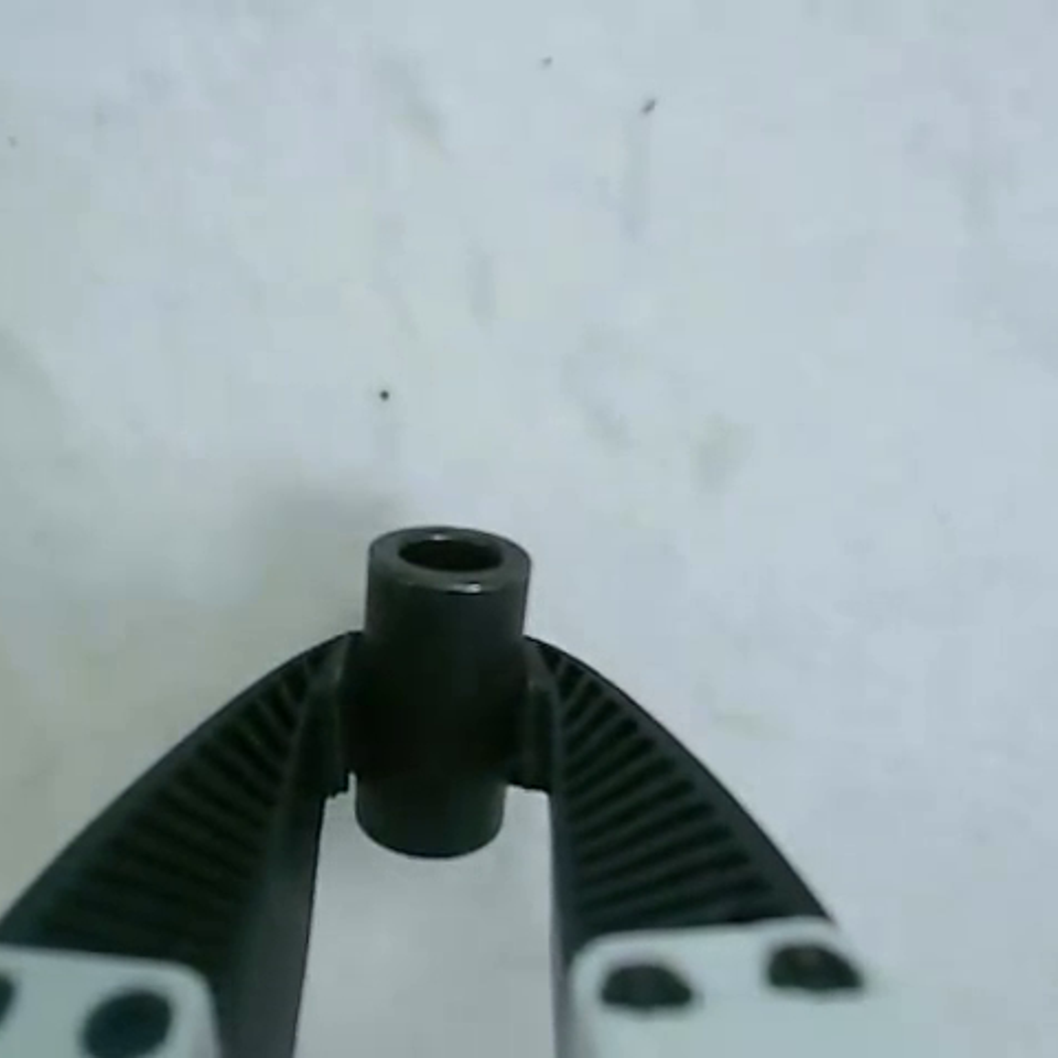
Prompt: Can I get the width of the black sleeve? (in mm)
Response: 22mm

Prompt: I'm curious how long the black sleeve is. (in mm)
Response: 41mm

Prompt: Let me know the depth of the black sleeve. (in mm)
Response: 113mm

